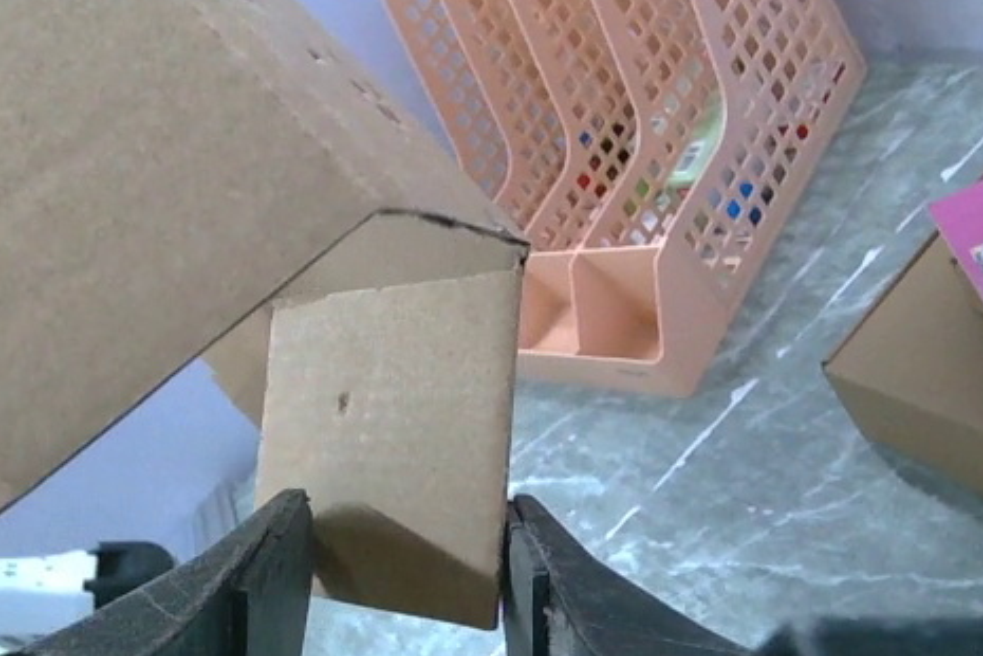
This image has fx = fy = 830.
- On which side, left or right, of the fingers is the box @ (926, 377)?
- Right.
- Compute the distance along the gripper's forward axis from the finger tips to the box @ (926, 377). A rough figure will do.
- 7 inches.
